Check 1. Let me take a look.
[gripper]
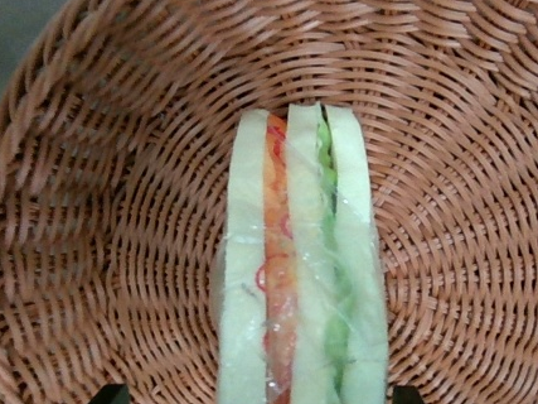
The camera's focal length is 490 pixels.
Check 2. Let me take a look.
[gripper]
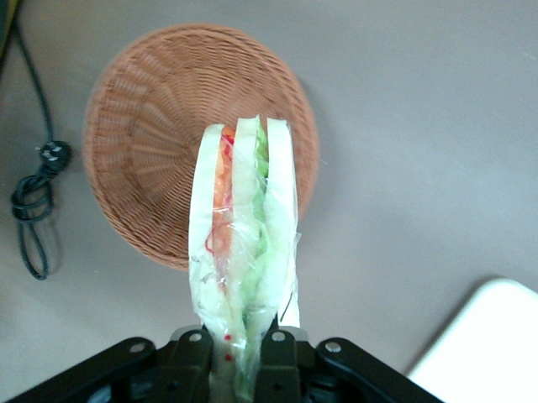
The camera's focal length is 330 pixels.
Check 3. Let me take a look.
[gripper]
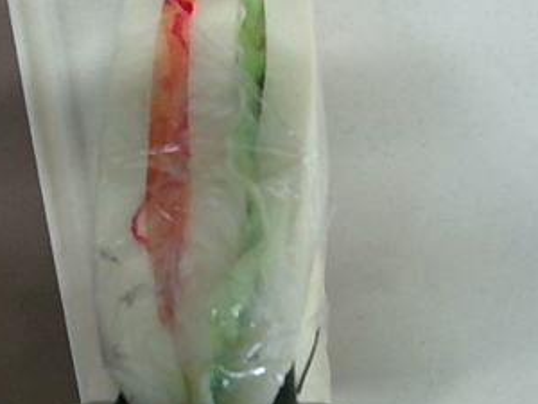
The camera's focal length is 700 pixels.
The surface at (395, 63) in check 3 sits 206 millimetres from the camera.
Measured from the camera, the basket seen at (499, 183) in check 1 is 205 millimetres away.
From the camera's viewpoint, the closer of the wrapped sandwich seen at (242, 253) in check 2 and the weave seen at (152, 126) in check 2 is the wrapped sandwich.
